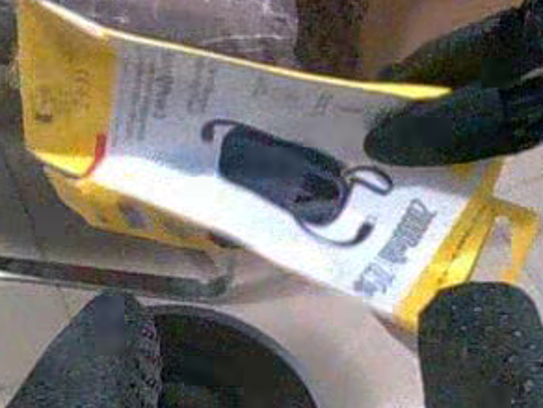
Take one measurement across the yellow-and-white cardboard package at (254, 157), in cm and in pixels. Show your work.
Real size ≈ 18.8 cm
Edges: (21, 90), (530, 238)
Size in the image = √((530 - 21)² + (238 - 90)²) = 530 px
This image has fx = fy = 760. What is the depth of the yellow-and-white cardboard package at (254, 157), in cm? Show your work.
Depth = focal length · real size / size in the image = 760 · 18.8 / 530 = 27.0 cm
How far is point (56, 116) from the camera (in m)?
0.28
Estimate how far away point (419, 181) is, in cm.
25.9
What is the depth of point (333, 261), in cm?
27.3
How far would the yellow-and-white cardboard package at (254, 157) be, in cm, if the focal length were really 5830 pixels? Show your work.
Depth = focal length · real size / size in the image = 5830 · 18.8 / 530 = 206.8 cm
